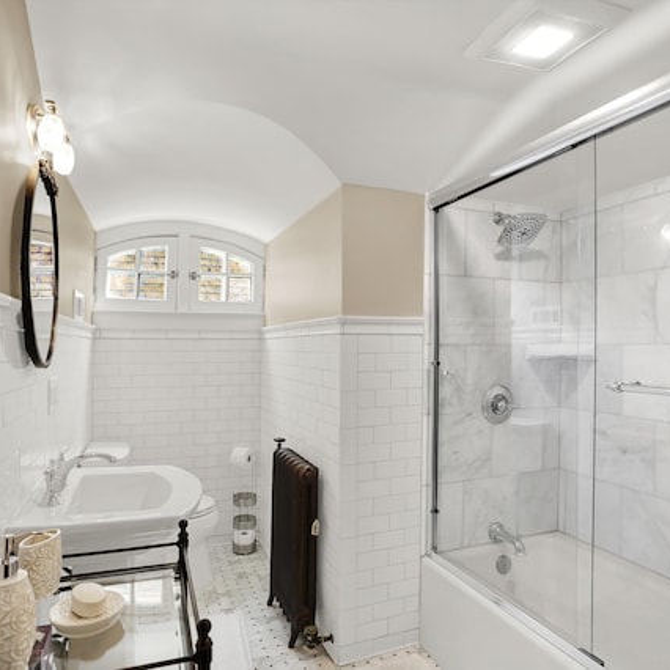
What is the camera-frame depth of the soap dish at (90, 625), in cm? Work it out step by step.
Edges: (50, 618), (124, 609)
Real span across the view: about 15.5 cm
Span in the image = sqrt((124 - 50)^2 + (618 - 609)^2) = 75 px
Focal length: about 520 px
Depth = focal length * real span / span in the image = 520 * 15.5 / 75 = 107.5 cm
